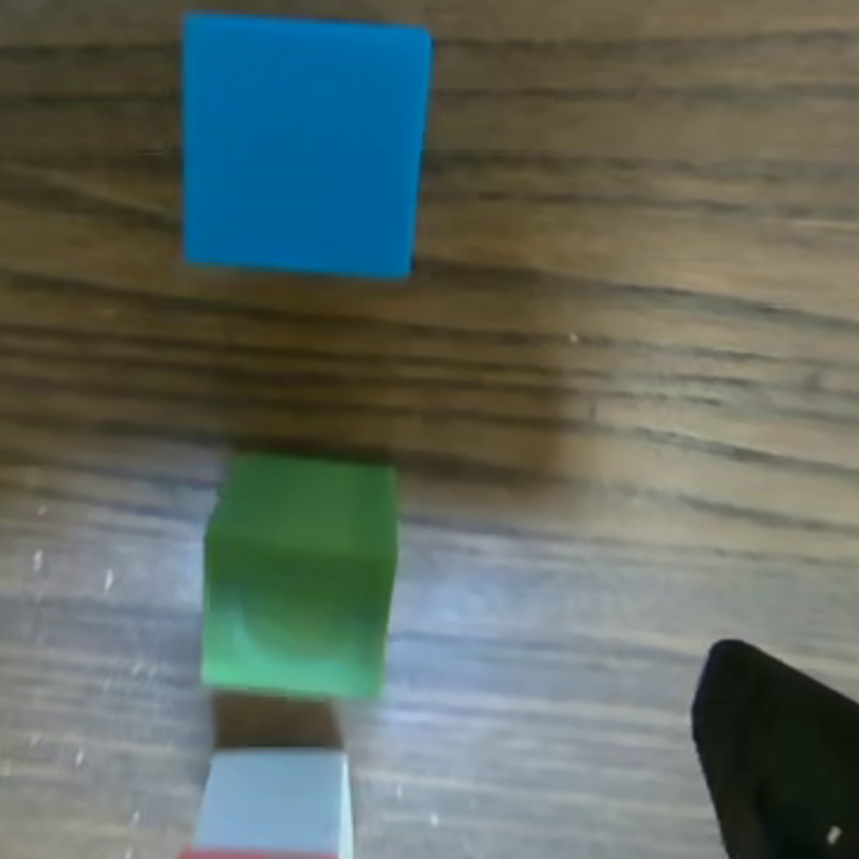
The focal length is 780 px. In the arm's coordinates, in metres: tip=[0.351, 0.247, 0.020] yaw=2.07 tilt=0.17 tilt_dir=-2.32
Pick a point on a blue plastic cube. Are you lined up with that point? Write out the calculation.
Blue plastic cube: at (304, 144)
Where the gripper would land: (327, 641)
Error right in the image ≈ -0.004 m
Error up in the image ≈ 0.064 m
Image right, in the arm's axes = (cos(yaw), sin(yaw)) = (cos(2.07), sin(2.07)) = (-0.479, 0.878)
Image up, in the arm's axes = (-sin(yaw), cos(yaw)) = (-0.878, -0.479)
Move = error right × image right + error up × image up = -0.004 × (-0.479, 0.878) + 0.064 × (-0.878, -0.479) = (-0.054, -0.034) m
New position = tip + move = (0.351, 0.247) + (-0.054, -0.034) = (0.297, 0.213) m
Length of the move = √((-0.054)² + (-0.034)²) = 0.064 m
Lined up (within 0.02 m)? 0.064 ≥ 0.02, so no
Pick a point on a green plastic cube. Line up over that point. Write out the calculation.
Green plastic cube: at (304, 573)
Where the gripper would land: (327, 641)
Error right in the image ≈ -0.003 m
Error up in the image ≈ 0.011 m
Image right, in the arm's axes = (cos(yaw), sin(yaw)) = (cos(2.07), sin(2.07)) = (-0.479, 0.878)
Image up, in the arm's axes = (-sin(yaw), cos(yaw)) = (-0.878, -0.479)
Move = error right × image right + error up × image up = -0.003 × (-0.479, 0.878) + 0.011 × (-0.878, -0.479) = (-0.008, -0.008) m
New position = tip + move = (0.351, 0.247) + (-0.008, -0.008) = (0.343, 0.239) m
Length of the move = √((-0.008)² + (-0.008)²) = 0.011 m
Lined up before moving (within 0.02 m)? 0.011 < 0.02, so yes
